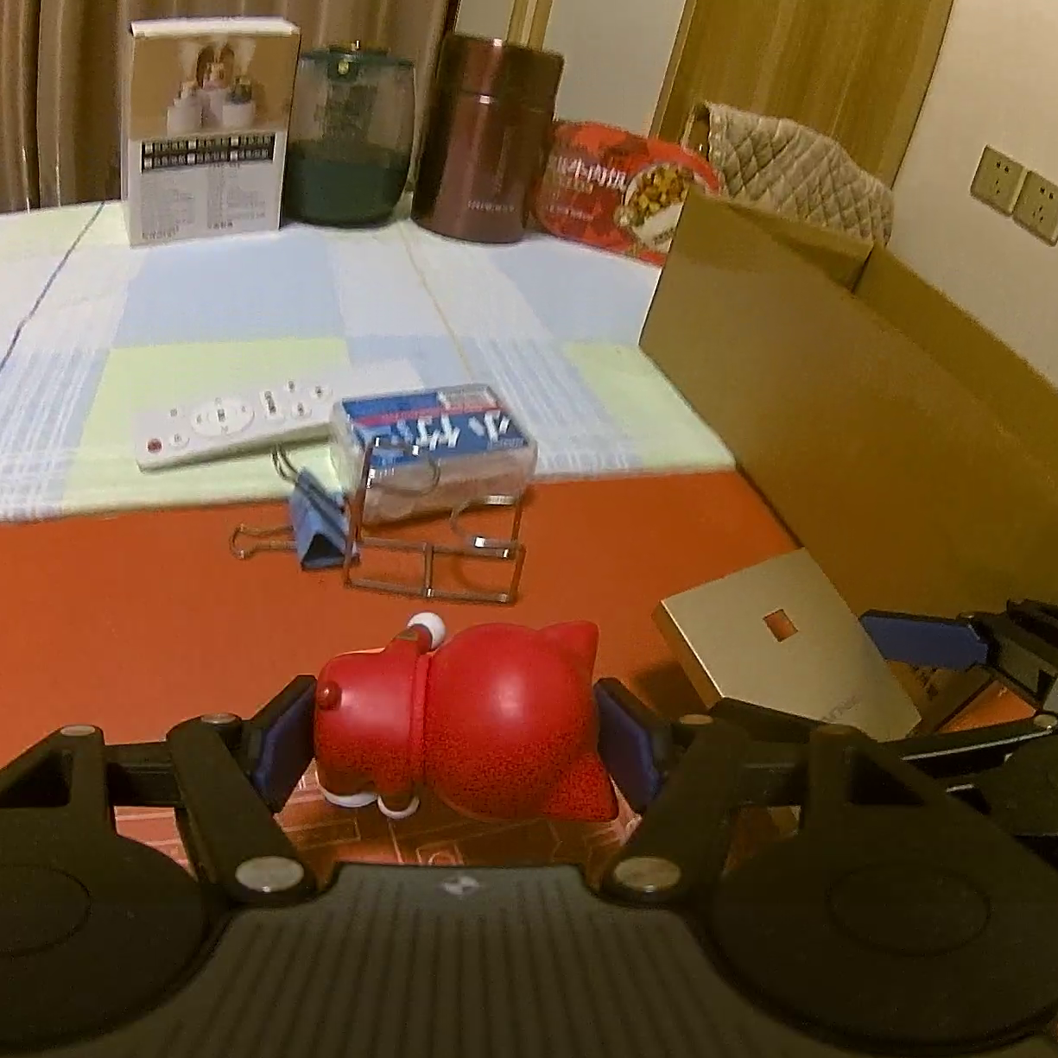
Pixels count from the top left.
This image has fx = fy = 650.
In real life, the red toy is about 59 millimetres long.
The estimated width of the red toy is 40 millimetres.
The 3D distance between the white remote seen at column 292, row 411 and the red toy seen at column 488, row 715 comes to 214 millimetres.
The range from the camera to the white remote is 295 millimetres.
